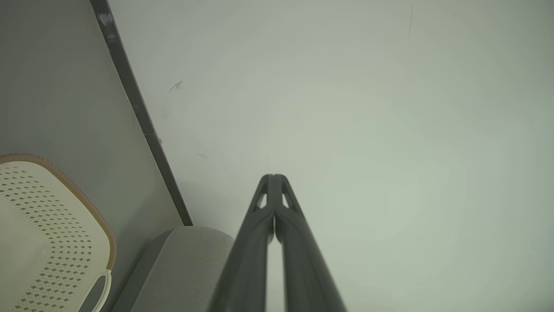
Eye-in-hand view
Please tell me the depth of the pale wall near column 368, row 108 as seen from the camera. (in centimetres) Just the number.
46.0

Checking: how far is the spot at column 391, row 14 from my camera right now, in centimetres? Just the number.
37.6

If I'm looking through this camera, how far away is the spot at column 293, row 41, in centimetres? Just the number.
42.8

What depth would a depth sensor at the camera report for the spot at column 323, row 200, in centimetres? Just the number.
59.5

